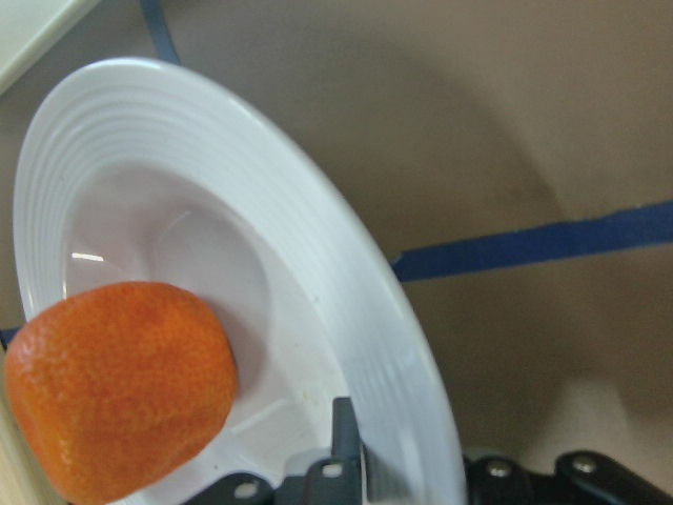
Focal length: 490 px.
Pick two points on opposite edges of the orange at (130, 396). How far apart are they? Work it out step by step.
Actual size ≈ 6.6 cm
Endpoints: (79, 294), (167, 471)
Apparent size = √((167 − 79)² + (471 − 294)²) = 198 px
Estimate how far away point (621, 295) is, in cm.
12.1
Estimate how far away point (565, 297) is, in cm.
12.8
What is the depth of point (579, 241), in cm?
12.2
